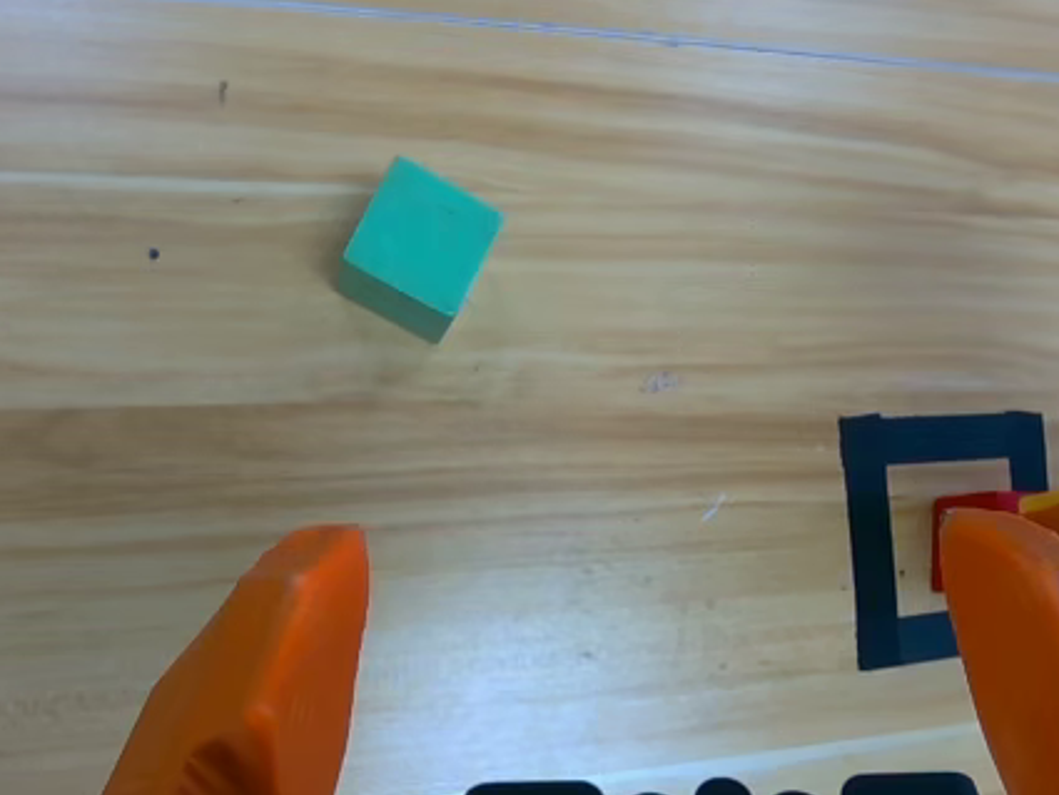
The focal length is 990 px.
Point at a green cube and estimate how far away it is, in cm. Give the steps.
Location: (419, 247)
Edge pixels: (359, 217), (474, 281)
Size in pixels = √((474 - 359)² + (281 - 217)²) = 132 px
Real size ≈ 4.1 cm
Distance = focal length × real size / size in pixels = 990 × 4.1 / 132 = 30.7 cm
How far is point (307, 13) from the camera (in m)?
0.349
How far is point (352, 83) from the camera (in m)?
0.352
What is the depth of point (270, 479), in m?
0.334
